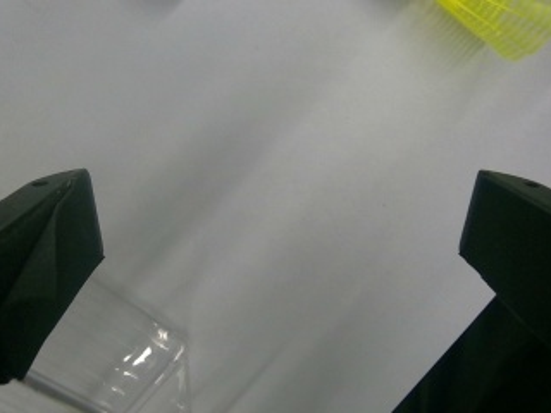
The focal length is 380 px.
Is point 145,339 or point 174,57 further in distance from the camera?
point 145,339

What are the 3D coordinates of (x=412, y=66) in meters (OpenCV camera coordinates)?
(0.068, -0.070, 0.188)

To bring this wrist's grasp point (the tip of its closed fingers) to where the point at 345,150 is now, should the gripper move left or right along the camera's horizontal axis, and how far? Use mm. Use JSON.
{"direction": "right", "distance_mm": 33}

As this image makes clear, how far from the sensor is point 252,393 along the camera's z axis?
7.95 inches

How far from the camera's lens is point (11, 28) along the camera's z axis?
0.142m

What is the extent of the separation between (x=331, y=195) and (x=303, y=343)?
8.3cm

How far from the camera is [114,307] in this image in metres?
0.174

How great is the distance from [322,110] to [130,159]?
92mm

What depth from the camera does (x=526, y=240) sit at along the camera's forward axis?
0.252 ft

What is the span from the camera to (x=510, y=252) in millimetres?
81

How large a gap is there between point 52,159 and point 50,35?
49 mm

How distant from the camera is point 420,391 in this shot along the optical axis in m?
0.271

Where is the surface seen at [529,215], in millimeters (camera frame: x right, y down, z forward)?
(51, 2, 75)

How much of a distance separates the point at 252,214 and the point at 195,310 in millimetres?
56

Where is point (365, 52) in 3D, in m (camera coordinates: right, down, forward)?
(0.043, -0.074, 0.181)

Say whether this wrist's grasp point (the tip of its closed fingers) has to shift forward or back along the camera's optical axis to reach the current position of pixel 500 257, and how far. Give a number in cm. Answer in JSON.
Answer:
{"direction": "back", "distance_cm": 2.4}

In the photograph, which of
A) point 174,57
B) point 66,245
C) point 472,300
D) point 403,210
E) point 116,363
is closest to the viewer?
point 66,245

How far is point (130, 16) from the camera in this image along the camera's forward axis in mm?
152

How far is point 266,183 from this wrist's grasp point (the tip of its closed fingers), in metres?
0.074

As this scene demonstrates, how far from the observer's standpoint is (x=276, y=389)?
0.206 m

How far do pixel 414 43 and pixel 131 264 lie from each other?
17.4 centimetres

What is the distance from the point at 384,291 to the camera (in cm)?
21.1

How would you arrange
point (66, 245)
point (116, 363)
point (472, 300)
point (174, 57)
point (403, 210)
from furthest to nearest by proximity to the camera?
point (472, 300) → point (403, 210) → point (116, 363) → point (174, 57) → point (66, 245)

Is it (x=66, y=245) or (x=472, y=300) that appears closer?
(x=66, y=245)

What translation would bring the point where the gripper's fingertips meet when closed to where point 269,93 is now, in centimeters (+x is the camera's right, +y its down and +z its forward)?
(-0.5, -4.8, 6.5)

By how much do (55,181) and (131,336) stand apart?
0.133 meters

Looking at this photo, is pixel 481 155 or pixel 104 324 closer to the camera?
pixel 104 324
